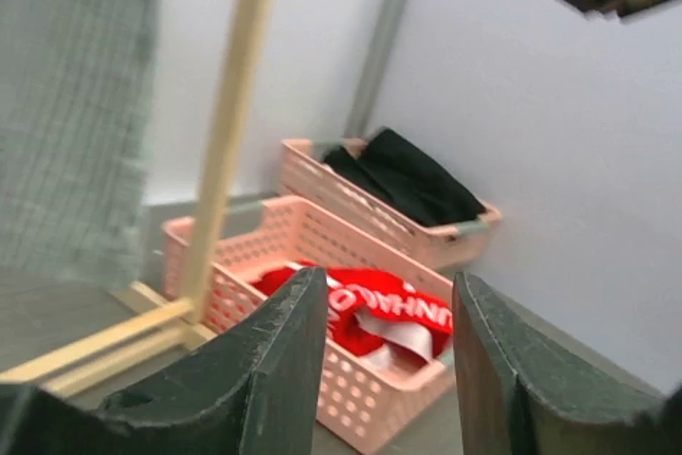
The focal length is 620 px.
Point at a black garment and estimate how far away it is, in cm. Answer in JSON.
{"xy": [393, 172], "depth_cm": 100.3}
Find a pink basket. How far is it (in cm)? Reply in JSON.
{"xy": [443, 245], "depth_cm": 84.3}
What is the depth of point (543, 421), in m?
0.062
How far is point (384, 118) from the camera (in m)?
1.069
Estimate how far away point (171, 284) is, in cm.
59.9
